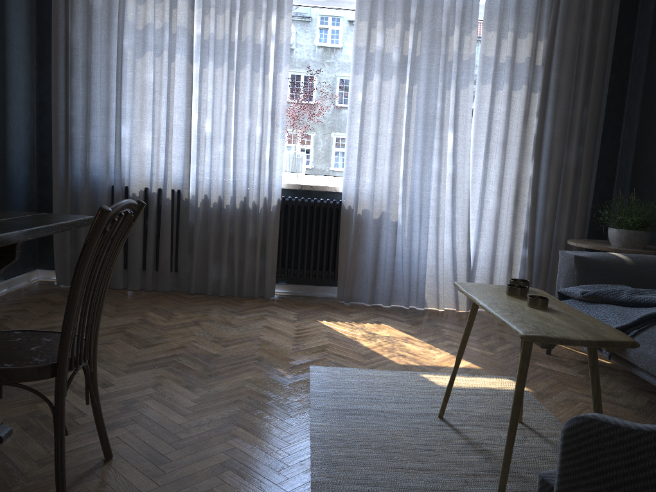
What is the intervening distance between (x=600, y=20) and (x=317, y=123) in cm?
211

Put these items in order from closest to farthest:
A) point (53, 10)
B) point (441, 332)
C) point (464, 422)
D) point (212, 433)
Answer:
point (212, 433) < point (464, 422) < point (441, 332) < point (53, 10)

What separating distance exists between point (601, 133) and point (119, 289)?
3645mm

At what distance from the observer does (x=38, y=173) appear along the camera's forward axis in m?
4.15

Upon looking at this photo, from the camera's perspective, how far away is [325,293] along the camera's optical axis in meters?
4.33

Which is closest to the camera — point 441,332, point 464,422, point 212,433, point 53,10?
point 212,433

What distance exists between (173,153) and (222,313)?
1229 millimetres

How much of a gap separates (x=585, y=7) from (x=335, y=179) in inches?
83.2

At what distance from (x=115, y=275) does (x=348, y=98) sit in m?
2.08

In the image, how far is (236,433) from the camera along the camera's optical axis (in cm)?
199

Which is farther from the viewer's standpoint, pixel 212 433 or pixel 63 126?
pixel 63 126

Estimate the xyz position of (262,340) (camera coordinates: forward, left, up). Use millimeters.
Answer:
(3109, 359, -515)

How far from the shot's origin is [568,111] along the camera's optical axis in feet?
13.2

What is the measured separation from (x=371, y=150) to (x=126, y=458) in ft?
9.20

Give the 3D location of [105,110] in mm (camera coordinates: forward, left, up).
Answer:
(3933, 1534, 934)

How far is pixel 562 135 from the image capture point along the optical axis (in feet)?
13.2

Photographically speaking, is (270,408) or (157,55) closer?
(270,408)

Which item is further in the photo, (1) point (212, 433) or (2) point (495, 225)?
(2) point (495, 225)

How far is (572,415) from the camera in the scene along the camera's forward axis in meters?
2.35

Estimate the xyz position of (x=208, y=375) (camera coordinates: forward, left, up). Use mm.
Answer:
(2526, 532, -576)

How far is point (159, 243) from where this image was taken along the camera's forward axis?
4.06 meters

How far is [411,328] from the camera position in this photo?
357cm

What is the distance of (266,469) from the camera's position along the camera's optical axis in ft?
5.76
